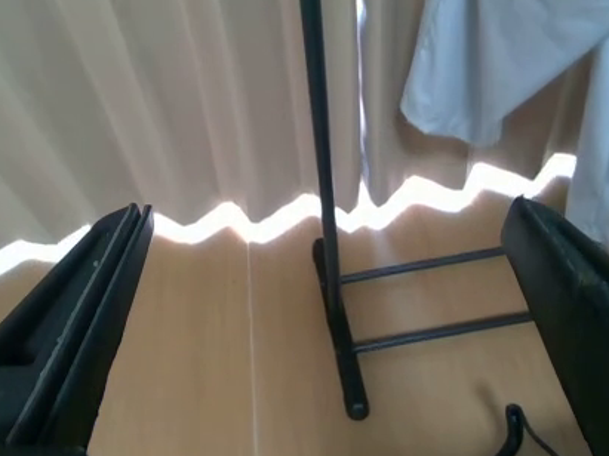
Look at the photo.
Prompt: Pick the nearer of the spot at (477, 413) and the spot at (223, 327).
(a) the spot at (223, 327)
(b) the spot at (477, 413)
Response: b

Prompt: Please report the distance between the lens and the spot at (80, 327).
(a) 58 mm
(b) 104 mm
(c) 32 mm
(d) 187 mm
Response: b

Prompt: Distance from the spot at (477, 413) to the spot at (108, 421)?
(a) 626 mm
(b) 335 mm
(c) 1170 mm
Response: a

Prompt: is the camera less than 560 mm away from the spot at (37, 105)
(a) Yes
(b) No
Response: b

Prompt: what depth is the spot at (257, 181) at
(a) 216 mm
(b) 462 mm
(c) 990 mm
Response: c

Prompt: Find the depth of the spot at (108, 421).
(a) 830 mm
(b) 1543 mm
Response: a

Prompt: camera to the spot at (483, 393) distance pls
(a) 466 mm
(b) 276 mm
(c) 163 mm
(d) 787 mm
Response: d

